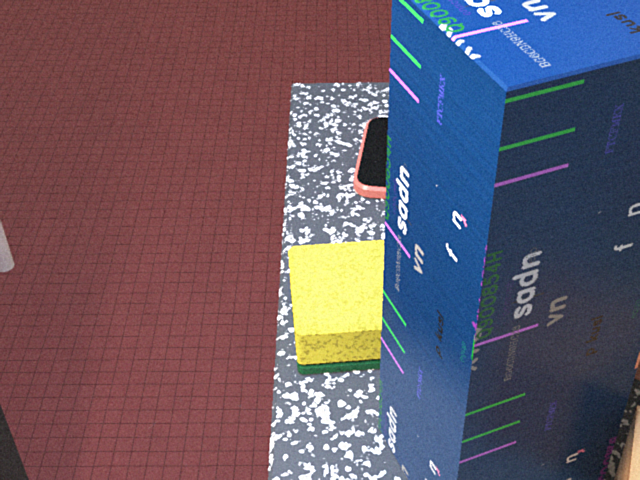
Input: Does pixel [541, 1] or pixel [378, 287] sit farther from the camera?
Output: That's pixel [378, 287].
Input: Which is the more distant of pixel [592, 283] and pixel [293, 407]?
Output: Pixel [293, 407] sits farther back.
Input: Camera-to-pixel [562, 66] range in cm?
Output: Around 24.1 cm.
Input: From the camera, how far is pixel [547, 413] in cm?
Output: That's 33.6 cm.
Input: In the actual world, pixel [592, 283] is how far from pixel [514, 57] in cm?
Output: It's about 8.8 cm.
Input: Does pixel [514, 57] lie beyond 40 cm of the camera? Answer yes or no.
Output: no
